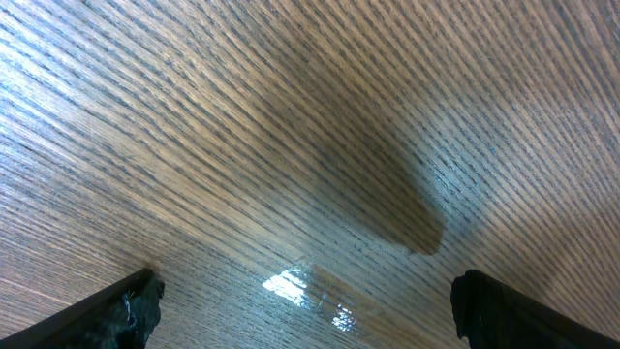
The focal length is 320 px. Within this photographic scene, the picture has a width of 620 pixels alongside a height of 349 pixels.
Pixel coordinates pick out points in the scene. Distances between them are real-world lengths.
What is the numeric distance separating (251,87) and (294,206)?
0.04m

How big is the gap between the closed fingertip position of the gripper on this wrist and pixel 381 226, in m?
0.03

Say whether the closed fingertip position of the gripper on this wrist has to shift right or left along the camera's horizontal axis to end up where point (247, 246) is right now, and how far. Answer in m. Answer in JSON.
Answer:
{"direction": "left", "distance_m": 0.018}

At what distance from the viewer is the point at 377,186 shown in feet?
0.30

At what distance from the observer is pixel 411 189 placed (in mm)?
92

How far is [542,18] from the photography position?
0.241 ft

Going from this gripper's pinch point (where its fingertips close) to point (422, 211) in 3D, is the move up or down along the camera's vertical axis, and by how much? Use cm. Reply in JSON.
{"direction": "up", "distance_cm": 2.3}

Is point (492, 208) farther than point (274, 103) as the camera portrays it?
Yes

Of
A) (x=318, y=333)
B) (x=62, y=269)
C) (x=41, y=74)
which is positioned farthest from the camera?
(x=318, y=333)

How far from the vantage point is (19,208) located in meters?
0.08

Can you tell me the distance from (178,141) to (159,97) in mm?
11

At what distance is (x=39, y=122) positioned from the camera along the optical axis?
71mm

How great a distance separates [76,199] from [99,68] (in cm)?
3.6

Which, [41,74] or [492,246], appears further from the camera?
[492,246]

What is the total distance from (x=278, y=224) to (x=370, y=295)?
46mm

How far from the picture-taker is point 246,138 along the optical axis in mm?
79

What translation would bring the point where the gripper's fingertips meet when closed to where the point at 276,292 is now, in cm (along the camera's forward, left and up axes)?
(1.0, 1.1, -0.5)

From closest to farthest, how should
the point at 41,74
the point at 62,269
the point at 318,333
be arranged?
the point at 41,74 < the point at 62,269 < the point at 318,333

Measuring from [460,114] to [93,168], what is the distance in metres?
0.10

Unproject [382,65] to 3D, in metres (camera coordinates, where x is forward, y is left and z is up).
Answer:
(0.074, -0.017, 0.026)

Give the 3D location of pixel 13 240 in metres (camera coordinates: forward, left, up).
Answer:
(0.084, 0.081, -0.018)

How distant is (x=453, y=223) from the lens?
100mm

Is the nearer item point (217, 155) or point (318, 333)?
point (217, 155)

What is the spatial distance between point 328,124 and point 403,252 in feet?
0.17

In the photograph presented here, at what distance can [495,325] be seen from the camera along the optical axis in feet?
0.26

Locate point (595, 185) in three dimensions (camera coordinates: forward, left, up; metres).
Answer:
(0.100, -0.091, -0.003)

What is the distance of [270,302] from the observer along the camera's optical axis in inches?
4.22
